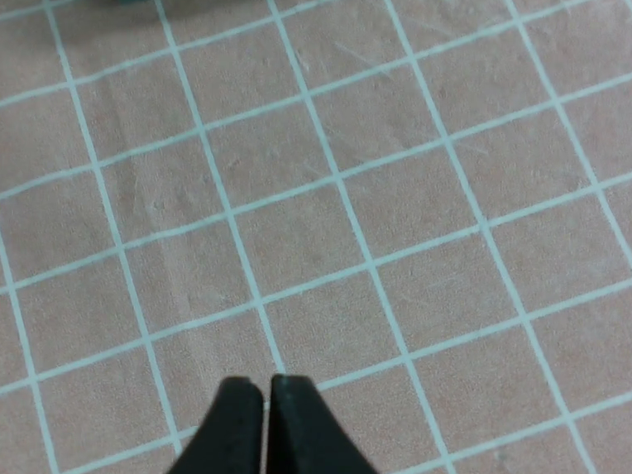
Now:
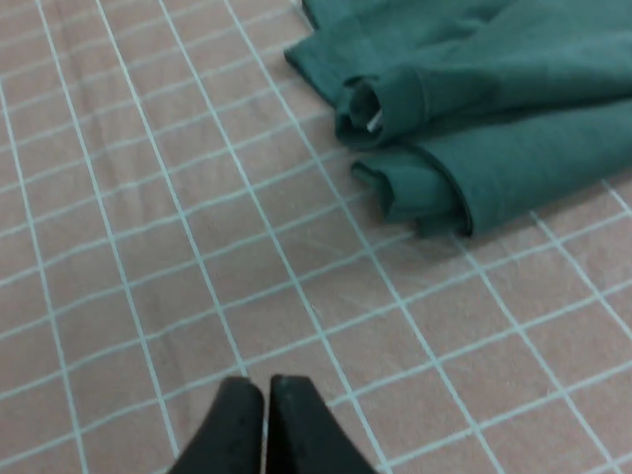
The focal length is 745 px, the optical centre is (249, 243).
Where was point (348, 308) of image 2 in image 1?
[343, 64]
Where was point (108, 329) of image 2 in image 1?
[27, 70]
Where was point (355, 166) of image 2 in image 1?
out of view
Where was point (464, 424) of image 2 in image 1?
[473, 224]
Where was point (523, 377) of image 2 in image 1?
[552, 169]
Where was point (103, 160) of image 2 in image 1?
out of view
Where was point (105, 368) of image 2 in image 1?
[25, 123]
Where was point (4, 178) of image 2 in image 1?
out of view
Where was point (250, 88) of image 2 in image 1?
out of view
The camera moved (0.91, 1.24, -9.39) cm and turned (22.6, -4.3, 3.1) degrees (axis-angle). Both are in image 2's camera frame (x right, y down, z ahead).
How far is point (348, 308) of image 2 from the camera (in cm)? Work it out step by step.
In image 1: (343, 64)
Lens distortion: small
Corrected for the turn = (343, 64) rotated by (-22.6, 4.3, -3.1) degrees = (397, 355)
Disparity in x = 397 - 348 = 49 px
Pixels from centre = 397 - 249 = 148 px
Depth = (focal length * move right - pixels from centre * move ahead) / disparity = (745 * 0.91 - 148 * (-9.39)) / 49 = (677.95 - (-1389.72)) / 49 = 2067.67 / 49 = 42.2 cm
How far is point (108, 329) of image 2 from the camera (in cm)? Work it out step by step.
In image 1: (27, 70)
Lens distortion: small
Corrected for the turn = (27, 70) rotated by (-22.6, 4.3, -3.1) degrees = (88, 379)
Disparity in y = 379 - 329 = 50 px
Pixels from centre = 379 - 243 = 136 px
Depth = (focal length * move down - pixels from centre * move ahead) / disparity = (745 * 1.24 - 136 * (-9.39)) / 50 = (923.8 - (-1277.04)) / 50 = 2200.84 / 50 = 44.0 cm
